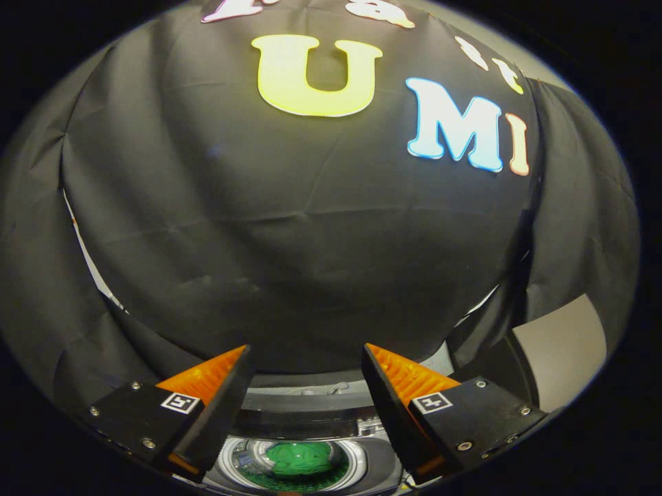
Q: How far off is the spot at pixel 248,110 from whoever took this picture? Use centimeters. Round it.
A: 37 cm
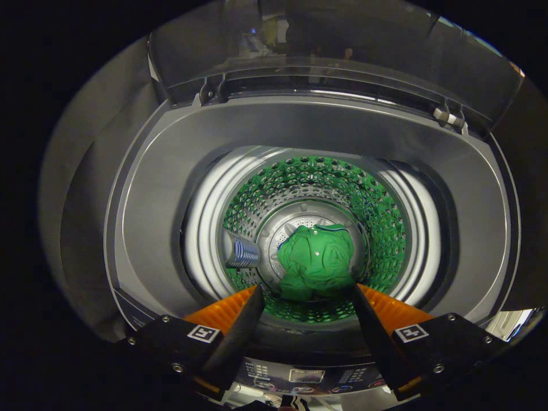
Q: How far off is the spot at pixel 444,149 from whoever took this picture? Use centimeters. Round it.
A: 11 cm
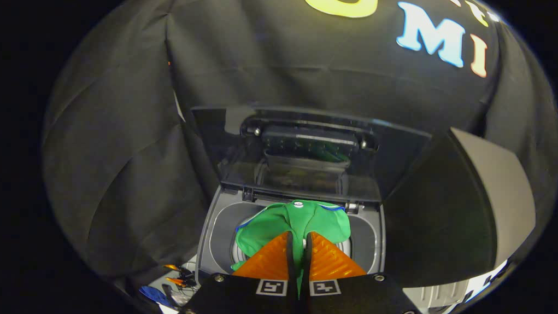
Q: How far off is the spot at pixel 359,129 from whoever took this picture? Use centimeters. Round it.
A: 24 cm
